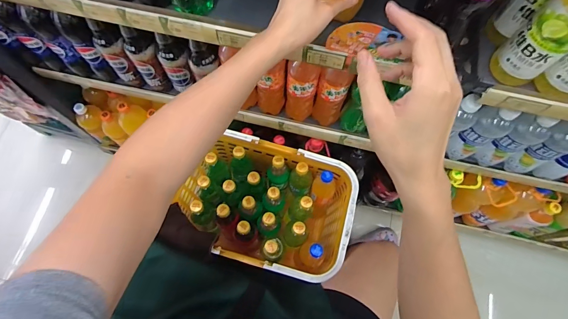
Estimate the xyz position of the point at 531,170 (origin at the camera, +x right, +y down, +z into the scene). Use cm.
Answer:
(54.1, 2.5, 69.9)

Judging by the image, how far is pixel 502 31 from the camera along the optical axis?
0.472 meters

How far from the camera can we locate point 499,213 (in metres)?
0.940

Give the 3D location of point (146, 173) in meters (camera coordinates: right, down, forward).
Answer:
(-0.133, 0.014, 0.309)

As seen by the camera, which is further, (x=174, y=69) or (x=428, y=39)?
(x=174, y=69)

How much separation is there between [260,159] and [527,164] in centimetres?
60.2

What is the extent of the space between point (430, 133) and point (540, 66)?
1.014 feet

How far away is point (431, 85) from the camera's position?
0.784 feet

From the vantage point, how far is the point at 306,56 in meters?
0.507

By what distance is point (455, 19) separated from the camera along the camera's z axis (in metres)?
0.418

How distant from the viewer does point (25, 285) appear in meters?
0.212

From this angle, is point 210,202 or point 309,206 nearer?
point 309,206

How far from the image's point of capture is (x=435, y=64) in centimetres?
23.9

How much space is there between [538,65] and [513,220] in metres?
0.705

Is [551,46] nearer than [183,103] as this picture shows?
No

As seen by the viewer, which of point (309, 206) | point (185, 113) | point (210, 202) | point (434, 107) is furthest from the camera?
point (210, 202)

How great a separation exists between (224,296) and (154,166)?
1.279 ft

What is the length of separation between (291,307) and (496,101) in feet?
1.659

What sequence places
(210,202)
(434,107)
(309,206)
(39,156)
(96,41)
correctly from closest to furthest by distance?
(434,107) < (96,41) < (309,206) < (210,202) < (39,156)

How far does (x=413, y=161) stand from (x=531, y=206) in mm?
826

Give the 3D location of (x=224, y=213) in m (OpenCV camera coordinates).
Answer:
(-0.138, 0.126, 0.743)

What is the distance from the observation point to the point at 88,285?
228 millimetres

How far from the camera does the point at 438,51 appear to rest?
241mm
